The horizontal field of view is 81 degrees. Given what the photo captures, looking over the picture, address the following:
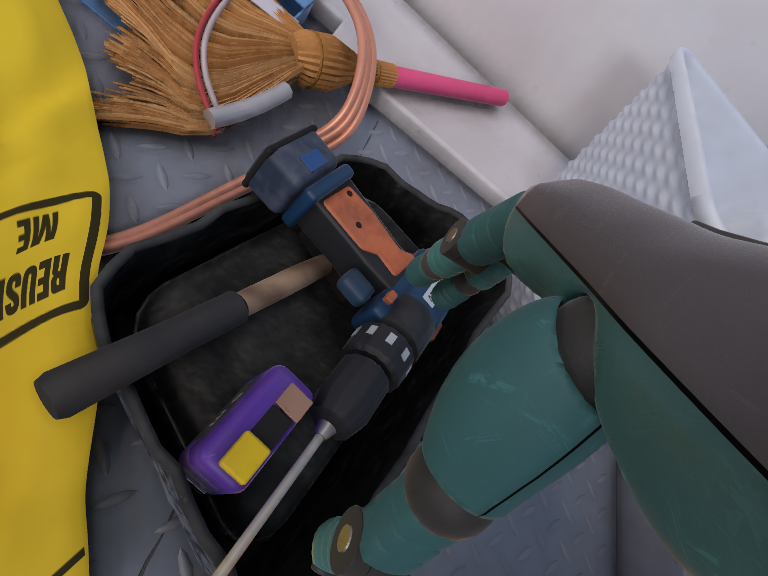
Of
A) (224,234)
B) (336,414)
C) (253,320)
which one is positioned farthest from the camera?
(224,234)

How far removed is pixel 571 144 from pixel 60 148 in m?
0.734

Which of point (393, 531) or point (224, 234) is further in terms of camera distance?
point (224, 234)

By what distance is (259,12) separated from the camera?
18.40 inches

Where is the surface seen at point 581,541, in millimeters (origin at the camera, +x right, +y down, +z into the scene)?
(229, 294, 522)

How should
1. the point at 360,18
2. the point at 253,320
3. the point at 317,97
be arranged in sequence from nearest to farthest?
the point at 253,320, the point at 360,18, the point at 317,97

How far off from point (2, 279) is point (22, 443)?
0.332 feet

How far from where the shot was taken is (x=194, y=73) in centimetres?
40.6

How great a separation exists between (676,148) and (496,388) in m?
0.409

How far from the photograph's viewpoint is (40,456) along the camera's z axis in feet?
0.852

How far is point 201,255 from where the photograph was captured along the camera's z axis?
0.371 meters

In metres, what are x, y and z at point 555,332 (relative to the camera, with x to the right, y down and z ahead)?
(0.030, 0.008, 0.079)

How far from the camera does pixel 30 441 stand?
259mm

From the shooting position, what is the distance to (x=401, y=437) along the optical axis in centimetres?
32.7

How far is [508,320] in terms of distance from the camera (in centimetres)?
8.7

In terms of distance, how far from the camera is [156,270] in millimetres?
331

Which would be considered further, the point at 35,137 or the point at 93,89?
the point at 93,89

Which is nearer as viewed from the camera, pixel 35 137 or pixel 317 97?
pixel 35 137

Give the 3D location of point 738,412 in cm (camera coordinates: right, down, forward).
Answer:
(3.9, 1.4, 5.0)

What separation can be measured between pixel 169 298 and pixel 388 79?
15.09 inches

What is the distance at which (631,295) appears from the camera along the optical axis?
0.069 meters

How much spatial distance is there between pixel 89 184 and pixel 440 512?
35.8cm

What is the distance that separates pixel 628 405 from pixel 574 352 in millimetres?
15
